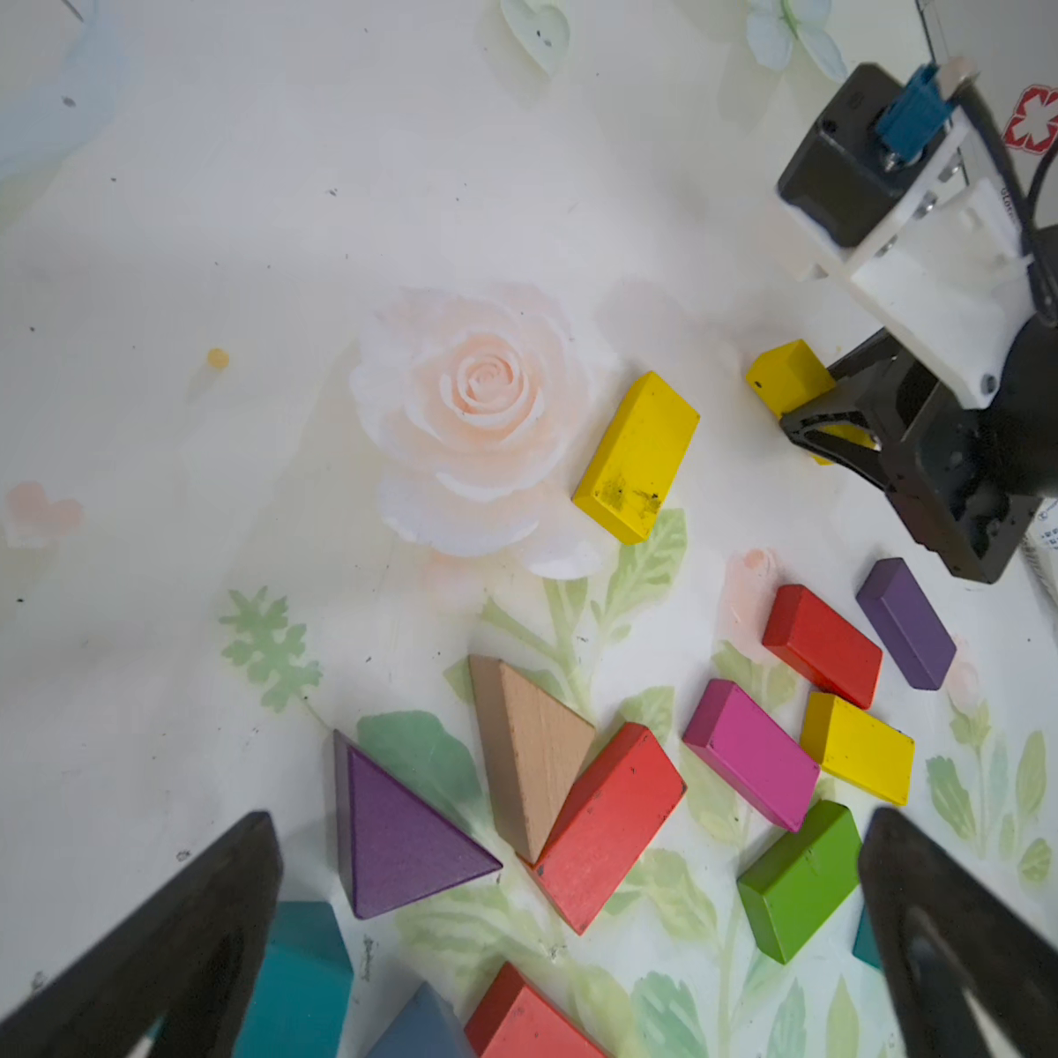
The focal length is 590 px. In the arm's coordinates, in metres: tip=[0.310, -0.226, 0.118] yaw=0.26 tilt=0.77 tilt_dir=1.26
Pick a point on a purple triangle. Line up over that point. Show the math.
Purple triangle: pixel (400, 842)
Going straight down, the gripper lands at: (416, 729)
Error right in the image ≈ -0.010 m
Error up in the image ≈ -0.021 m
Image right, in the arm's axes = (cos(yaw), sin(yaw)) = (cos(0.26), sin(0.26)) = (0.966, 0.257)
Image up, in the arm's axes = (-sin(yaw), cos(yaw)) = (-0.257, 0.966)
Move = error right · image right + error up · image up = -0.010 · (0.966, 0.257) + (-0.021) · (-0.257, 0.966) = (-0.004, -0.023) m
Goal = tip + move = (0.310, -0.226) + (-0.004, -0.023) = (0.306, -0.249) m
Length of the move = √((-0.004)² + (-0.023)²) = 0.023 m
Lined up already (within 0.02 m)? 0.023 ≥ 0.02, so no
